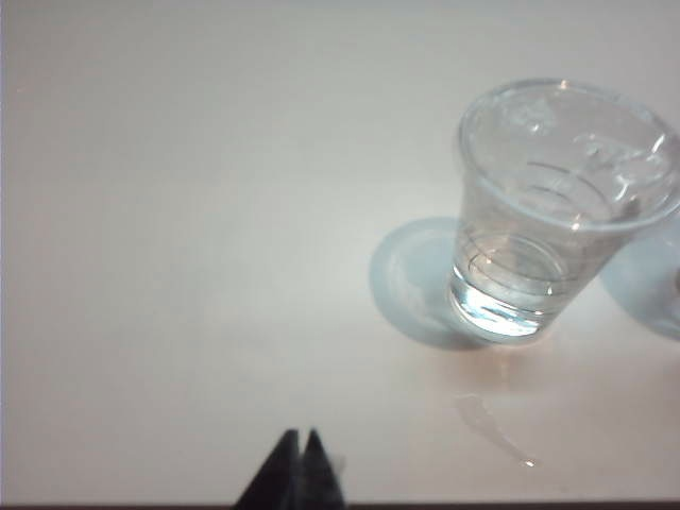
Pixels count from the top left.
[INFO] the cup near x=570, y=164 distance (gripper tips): 17 centimetres
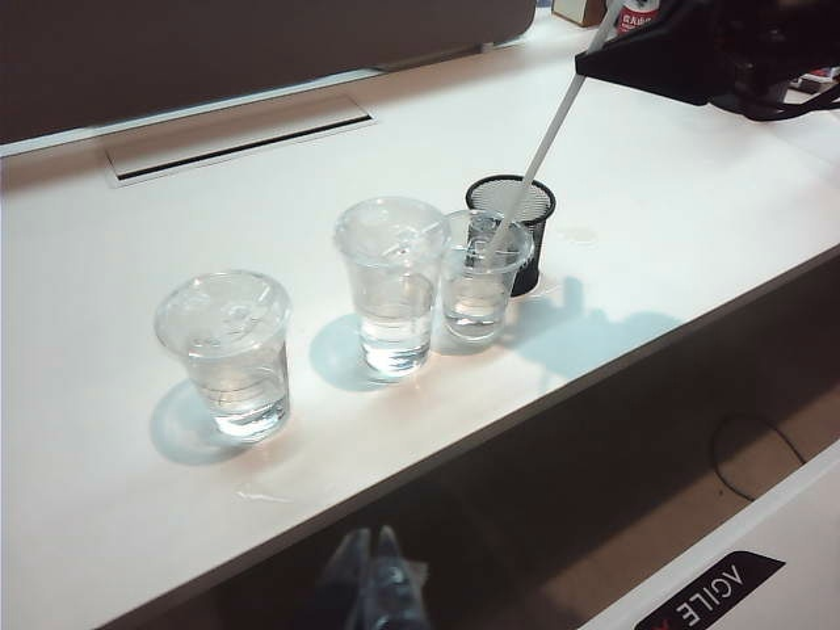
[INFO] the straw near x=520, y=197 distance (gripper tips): 43 centimetres
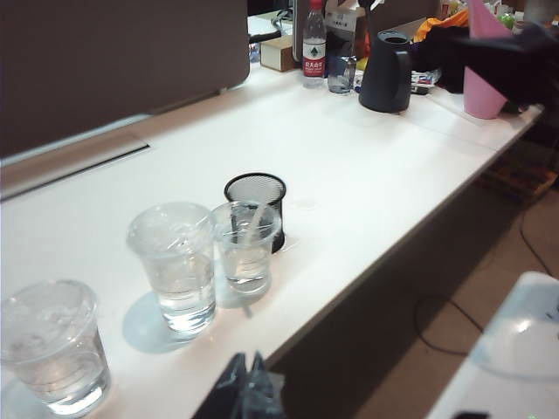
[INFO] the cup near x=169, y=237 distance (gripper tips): 35 centimetres
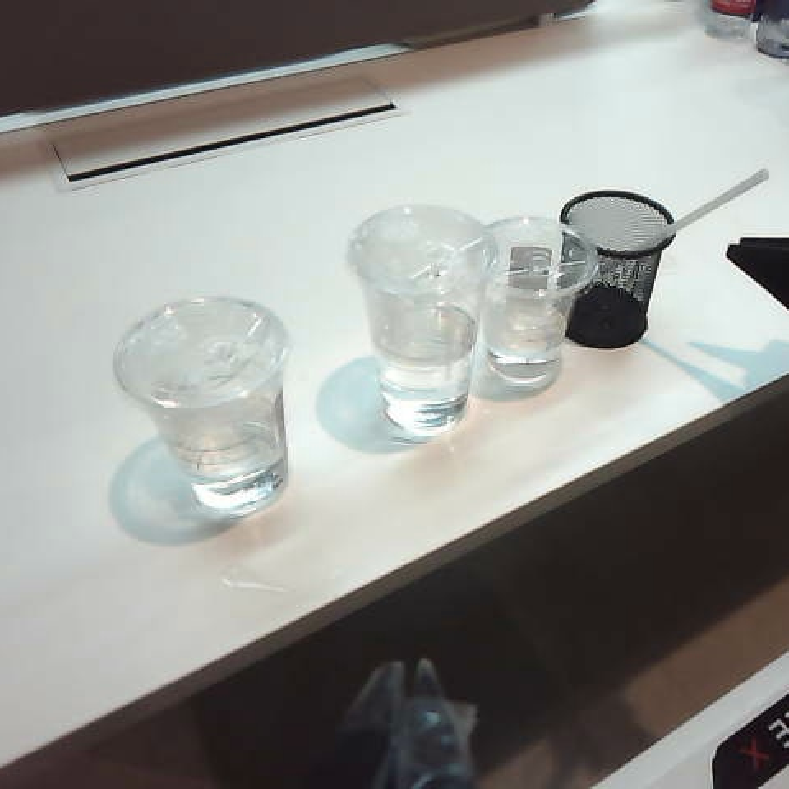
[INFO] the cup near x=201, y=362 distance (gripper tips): 37 centimetres
